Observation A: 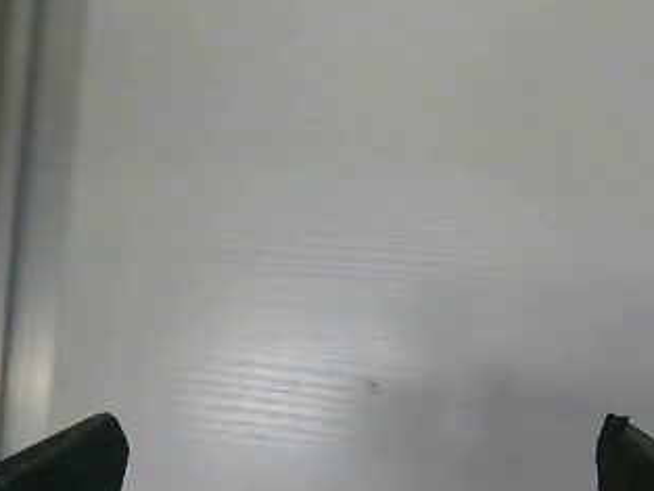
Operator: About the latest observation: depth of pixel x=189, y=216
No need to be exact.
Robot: Approx. 41cm.
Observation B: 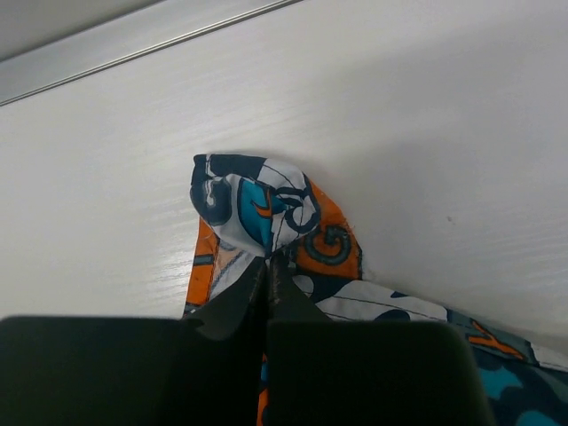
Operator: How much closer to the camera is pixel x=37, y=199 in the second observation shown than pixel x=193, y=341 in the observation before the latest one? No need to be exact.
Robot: 22cm.
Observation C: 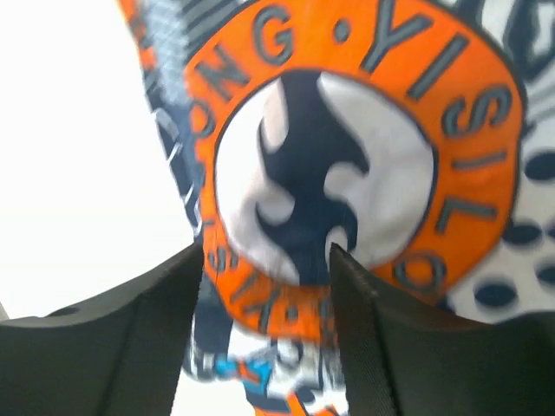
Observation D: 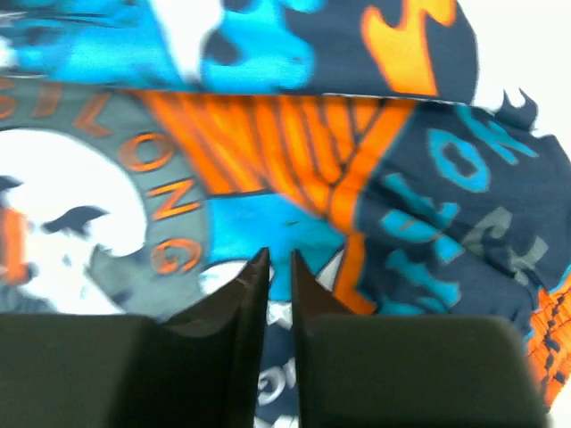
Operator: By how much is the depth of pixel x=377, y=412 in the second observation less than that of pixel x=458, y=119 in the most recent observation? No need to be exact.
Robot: 10cm.
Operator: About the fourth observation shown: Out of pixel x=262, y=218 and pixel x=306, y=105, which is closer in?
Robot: Pixel x=306, y=105.
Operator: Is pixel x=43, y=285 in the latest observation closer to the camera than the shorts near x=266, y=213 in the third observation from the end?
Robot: No.
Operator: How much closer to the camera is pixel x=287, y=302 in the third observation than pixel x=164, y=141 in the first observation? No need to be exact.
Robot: 24cm.
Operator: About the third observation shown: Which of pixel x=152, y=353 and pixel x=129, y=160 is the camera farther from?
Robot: Pixel x=129, y=160.
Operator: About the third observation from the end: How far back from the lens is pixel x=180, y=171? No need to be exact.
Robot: Approx. 16cm.
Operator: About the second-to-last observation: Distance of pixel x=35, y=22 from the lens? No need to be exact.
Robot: Approx. 17cm.
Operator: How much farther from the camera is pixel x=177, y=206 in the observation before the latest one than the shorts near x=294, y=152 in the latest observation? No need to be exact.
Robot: 4cm.
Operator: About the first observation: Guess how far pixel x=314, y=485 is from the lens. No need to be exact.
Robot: Approx. 38cm.
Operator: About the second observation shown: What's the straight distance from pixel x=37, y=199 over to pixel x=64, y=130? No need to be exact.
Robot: Approx. 4cm.
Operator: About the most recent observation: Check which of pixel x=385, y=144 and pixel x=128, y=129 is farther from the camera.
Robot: Pixel x=128, y=129.
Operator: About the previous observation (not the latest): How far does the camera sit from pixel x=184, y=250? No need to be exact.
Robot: Approx. 13cm.
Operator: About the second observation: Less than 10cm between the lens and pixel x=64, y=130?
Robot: No.
